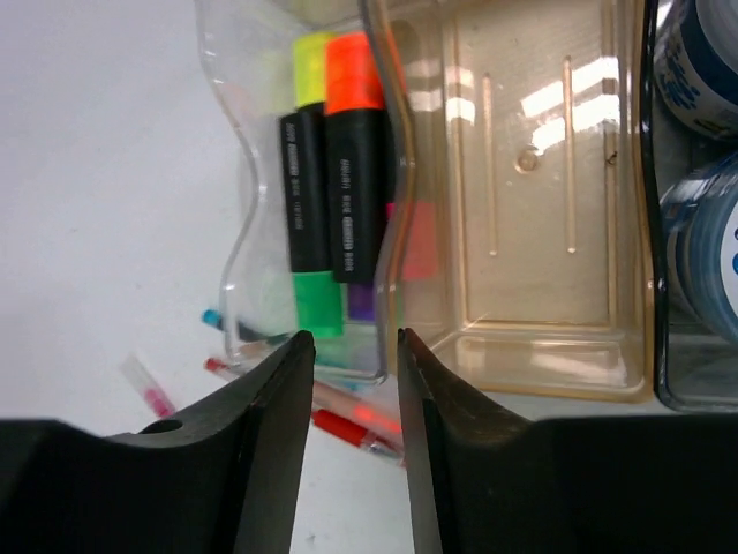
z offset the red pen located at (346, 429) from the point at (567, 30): 6.0 centimeters
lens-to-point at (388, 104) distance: 18.6 centimeters
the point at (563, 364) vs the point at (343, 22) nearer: the point at (563, 364)
